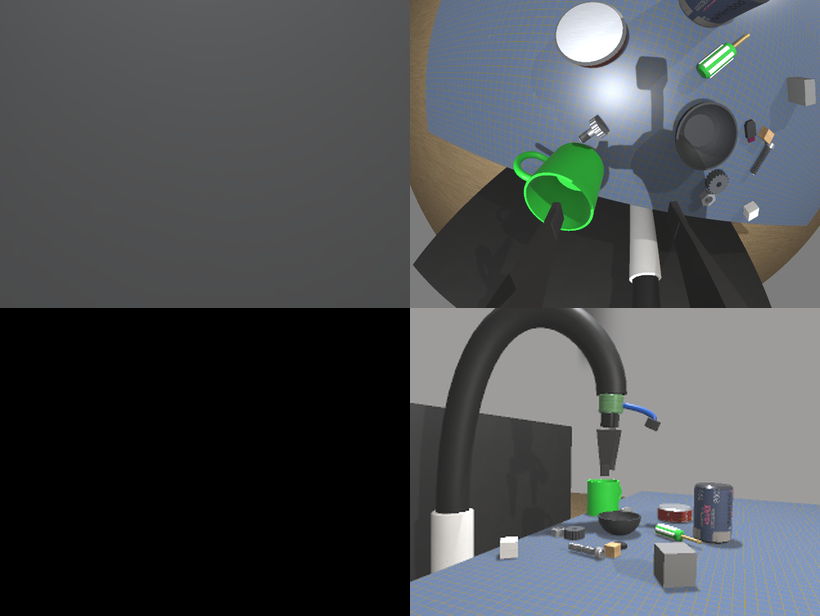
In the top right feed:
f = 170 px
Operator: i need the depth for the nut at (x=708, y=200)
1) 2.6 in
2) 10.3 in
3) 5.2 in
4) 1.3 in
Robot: 2
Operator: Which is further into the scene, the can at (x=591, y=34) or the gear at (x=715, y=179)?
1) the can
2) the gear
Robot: 2
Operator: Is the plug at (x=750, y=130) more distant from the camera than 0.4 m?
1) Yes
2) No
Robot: 2
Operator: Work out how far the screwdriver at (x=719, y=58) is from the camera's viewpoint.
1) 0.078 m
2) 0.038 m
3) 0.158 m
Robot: 3
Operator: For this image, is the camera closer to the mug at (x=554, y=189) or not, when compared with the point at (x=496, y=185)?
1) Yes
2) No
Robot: 1
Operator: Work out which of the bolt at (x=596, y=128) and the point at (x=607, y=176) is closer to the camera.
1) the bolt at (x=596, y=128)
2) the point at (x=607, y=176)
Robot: 1
